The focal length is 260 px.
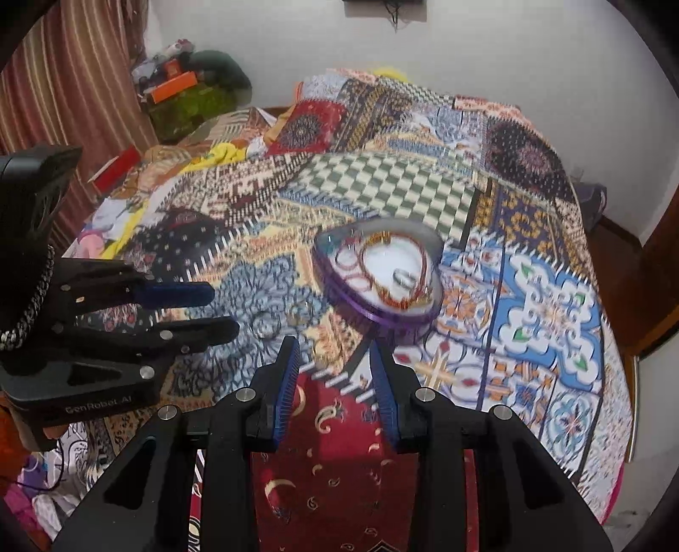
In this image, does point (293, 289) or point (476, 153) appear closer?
point (293, 289)

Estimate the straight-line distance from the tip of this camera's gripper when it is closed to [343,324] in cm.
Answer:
5.1

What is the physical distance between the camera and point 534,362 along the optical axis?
143 millimetres

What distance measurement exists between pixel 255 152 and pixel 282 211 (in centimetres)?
46.7

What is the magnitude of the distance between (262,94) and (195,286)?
5.796ft

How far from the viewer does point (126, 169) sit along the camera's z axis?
83.7 centimetres

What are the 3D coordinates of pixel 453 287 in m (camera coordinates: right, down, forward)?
(0.101, 0.006, 0.200)

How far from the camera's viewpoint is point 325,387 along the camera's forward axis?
0.15 metres

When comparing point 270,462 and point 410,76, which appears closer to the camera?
point 270,462

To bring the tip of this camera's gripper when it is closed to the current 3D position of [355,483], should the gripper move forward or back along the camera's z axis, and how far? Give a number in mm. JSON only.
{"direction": "back", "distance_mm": 34}

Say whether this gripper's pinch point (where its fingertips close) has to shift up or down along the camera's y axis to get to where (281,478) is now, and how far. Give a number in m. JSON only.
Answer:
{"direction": "down", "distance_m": 0.058}

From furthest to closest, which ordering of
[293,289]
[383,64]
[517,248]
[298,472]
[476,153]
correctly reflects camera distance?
[383,64] > [476,153] > [517,248] > [293,289] > [298,472]

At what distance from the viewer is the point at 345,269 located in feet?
0.59

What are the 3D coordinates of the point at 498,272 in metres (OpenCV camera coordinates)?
(0.153, -0.008, 0.204)

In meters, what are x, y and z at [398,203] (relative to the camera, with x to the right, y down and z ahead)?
(0.072, -0.083, 0.265)

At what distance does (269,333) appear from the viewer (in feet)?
0.57

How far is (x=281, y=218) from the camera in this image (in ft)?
0.88

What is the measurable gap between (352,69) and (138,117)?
1408mm

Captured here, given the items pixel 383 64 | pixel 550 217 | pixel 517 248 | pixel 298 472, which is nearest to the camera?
pixel 298 472

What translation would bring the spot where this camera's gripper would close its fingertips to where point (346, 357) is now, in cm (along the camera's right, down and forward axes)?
(0.9, 1.1, 3.0)

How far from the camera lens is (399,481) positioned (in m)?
0.09

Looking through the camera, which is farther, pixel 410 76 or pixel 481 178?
pixel 410 76

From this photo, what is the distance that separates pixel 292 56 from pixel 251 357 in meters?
1.66

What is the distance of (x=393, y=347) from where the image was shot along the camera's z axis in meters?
0.17

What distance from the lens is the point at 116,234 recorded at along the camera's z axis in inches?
21.39

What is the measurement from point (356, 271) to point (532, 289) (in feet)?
0.56

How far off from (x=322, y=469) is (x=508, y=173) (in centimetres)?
61.4
